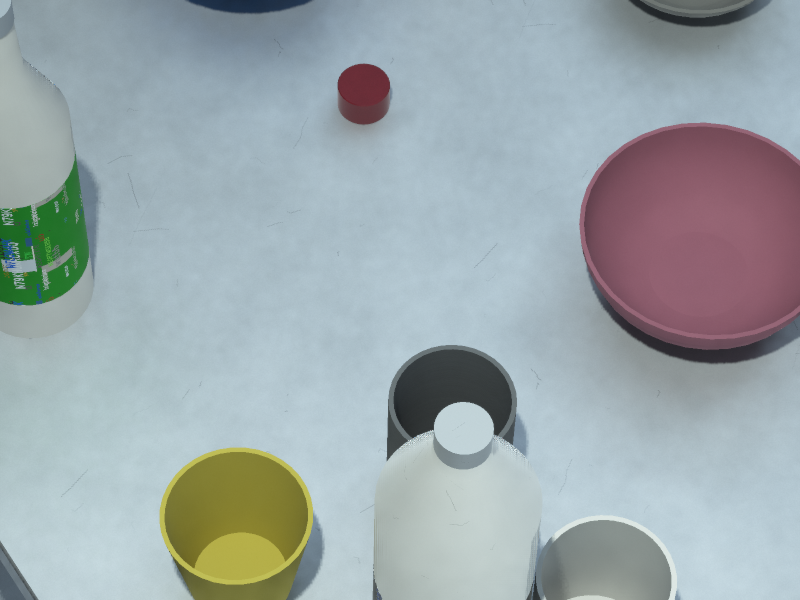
Q: How long would a straight line from the bowl at pixel <697, 235> to the cup at pixel <237, 524> be? Round it.
A: Best guess: 0.4 m.
Q: What depth does the camera see the bottle at pixel <456, 515> at? Round it.
A: 1.5 m from the camera.
Q: How much distance lies between the cylinder at pixel <363, 94> and the bottle at pixel <456, 515>, point to point? Round it.
A: My estimate is 0.5 m.
Q: Kindly provide the distance between the point at <69, 155> and the point at <785, 19>. Round it.
A: I get 0.5 m.
Q: please estimate depth for the cup at pixel <237, 524>
Round it.
A: 1.8 m from the camera.
Q: Between the point at <619, 522> and the point at <796, 199>, how far is it? Round it.
A: My estimate is 0.3 m.
Q: I'd like the distance from the camera to the cylinder at pixel <363, 94>. Round it.
A: Its depth is about 1.9 m.
Q: Estimate the distance between the camera and the bowl at pixel <697, 235>. Round it.
A: The depth is 1.9 m.
